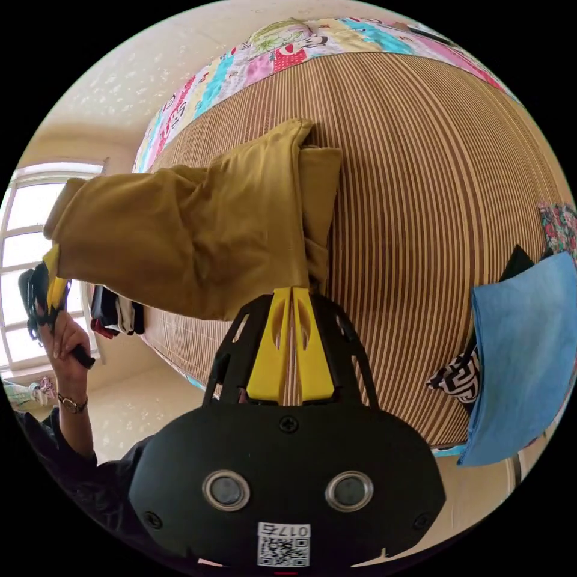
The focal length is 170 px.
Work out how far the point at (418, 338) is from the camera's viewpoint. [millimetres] It's about 142mm away.
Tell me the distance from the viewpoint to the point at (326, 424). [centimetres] Around 4.3cm.
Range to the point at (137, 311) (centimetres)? Around 50.7cm.
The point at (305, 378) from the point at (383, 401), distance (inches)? 6.7in
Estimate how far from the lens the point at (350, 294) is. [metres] It's 0.174m away.
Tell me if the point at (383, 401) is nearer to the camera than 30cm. Yes.
